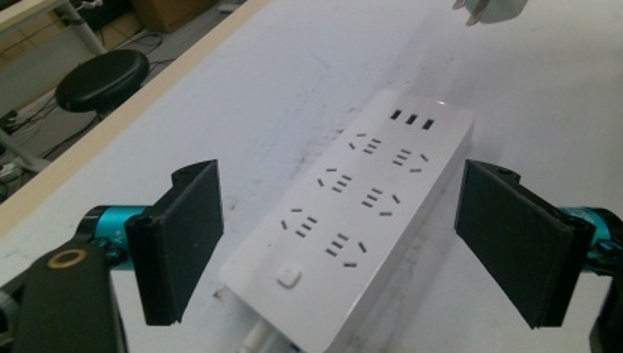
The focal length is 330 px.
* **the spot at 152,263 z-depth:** 7.1 centimetres.
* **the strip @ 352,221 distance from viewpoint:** 21.5 centimetres.
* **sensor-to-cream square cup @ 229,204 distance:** No cream square cup visible.
